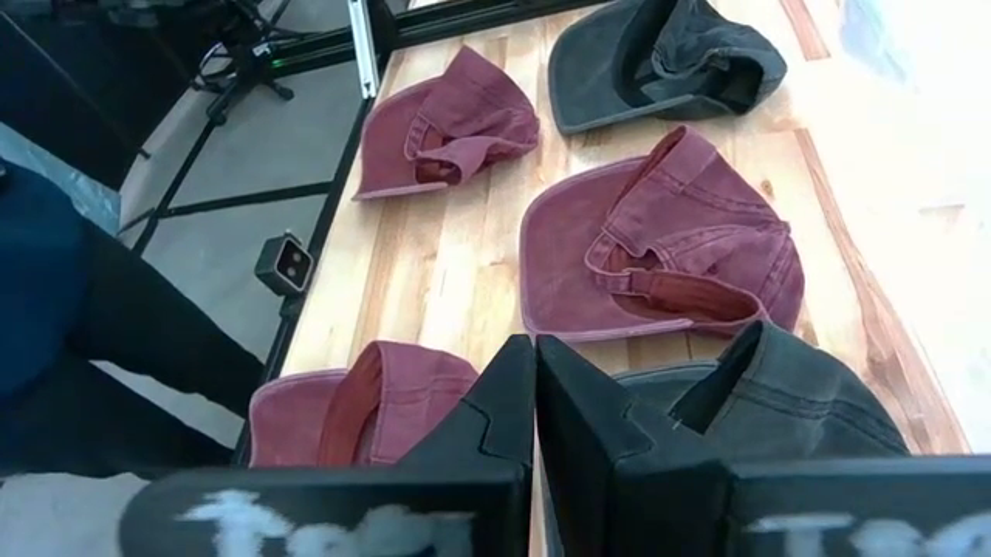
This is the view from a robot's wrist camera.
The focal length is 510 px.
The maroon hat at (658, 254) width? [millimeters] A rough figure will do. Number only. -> 147
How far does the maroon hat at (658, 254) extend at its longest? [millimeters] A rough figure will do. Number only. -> 214
